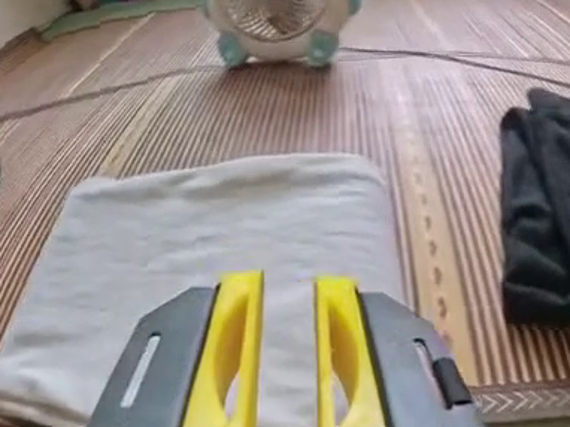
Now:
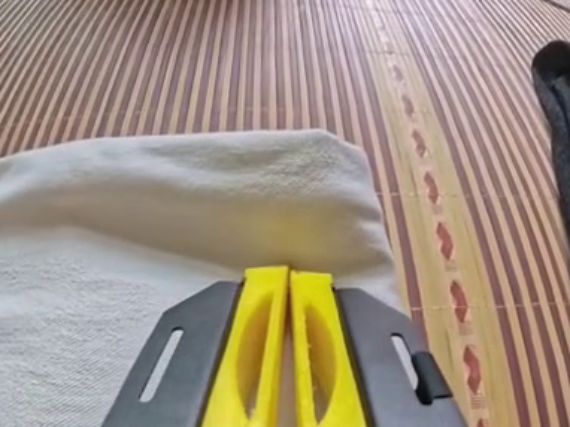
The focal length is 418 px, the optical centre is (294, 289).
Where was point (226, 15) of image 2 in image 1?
[312, 114]
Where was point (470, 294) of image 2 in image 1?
[439, 244]
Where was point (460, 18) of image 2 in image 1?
[458, 102]
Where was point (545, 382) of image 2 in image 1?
[479, 282]
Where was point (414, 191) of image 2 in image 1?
[413, 201]
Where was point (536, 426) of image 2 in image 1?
[473, 301]
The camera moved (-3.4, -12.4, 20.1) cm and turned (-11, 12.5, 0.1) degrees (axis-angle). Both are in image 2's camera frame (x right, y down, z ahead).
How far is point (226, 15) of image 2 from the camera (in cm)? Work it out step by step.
In image 1: (312, 114)
Lens distortion: too large to triangulate
Depth by eye ≈ 31.2 cm
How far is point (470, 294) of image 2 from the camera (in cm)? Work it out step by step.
In image 1: (439, 244)
Lens distortion: too large to triangulate
Depth by eye ≈ 20.1 cm
